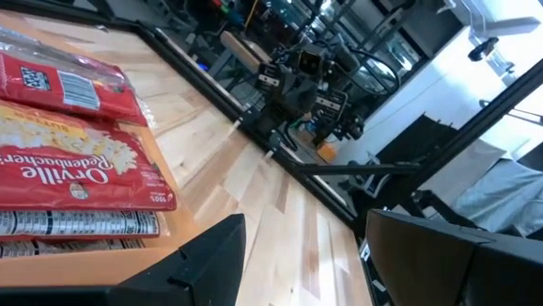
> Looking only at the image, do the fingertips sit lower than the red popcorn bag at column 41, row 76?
Yes.
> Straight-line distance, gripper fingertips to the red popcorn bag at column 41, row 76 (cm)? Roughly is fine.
Around 29 centimetres to the red popcorn bag at column 41, row 76.
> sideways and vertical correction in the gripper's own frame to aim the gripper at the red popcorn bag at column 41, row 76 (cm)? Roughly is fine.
To line the gripper up with the red popcorn bag at column 41, row 76 in its own frame, it should move 22 centimetres to the left and 4 centimetres up.
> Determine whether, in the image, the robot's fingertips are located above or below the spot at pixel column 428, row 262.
The robot's fingertips appear above the spot at pixel column 428, row 262 in the image.
